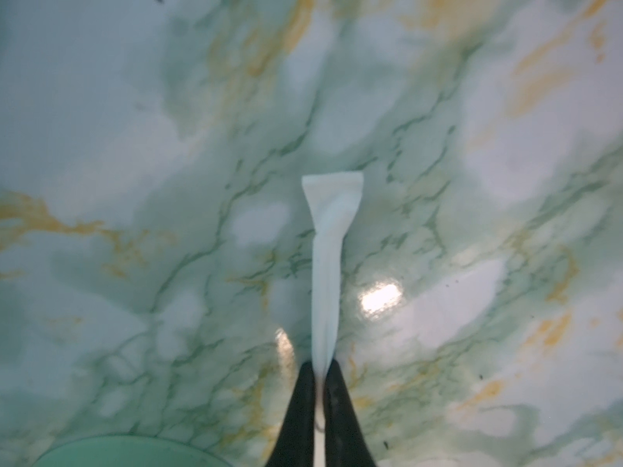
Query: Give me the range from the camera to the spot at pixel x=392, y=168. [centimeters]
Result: 7.0
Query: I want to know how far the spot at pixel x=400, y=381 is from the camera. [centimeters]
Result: 10.0
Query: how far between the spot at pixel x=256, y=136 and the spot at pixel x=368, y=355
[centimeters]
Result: 7.8
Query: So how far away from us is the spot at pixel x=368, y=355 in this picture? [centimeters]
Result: 9.4
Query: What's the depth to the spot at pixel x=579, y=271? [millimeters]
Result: 87
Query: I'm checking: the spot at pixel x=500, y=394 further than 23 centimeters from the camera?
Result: no
